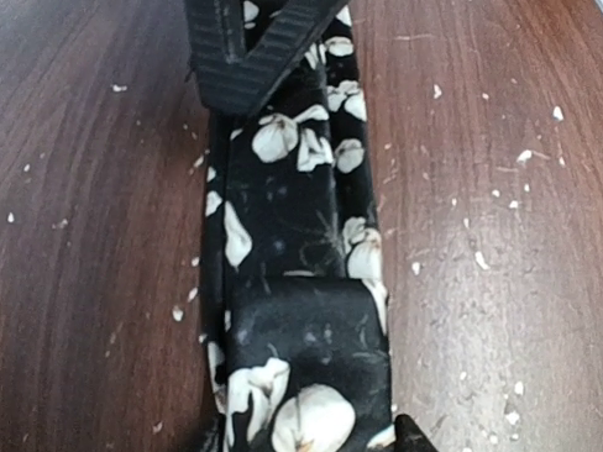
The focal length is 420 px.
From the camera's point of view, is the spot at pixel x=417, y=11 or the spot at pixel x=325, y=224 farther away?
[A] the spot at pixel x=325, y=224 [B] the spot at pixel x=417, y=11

B

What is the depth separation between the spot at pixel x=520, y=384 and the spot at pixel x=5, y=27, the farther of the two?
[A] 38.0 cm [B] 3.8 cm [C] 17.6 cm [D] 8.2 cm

D

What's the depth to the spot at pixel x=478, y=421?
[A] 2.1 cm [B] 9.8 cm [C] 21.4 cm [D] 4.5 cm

B

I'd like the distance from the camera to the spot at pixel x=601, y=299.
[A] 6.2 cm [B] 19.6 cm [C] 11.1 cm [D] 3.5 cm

C

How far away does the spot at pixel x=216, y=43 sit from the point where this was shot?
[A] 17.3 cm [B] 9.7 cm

B

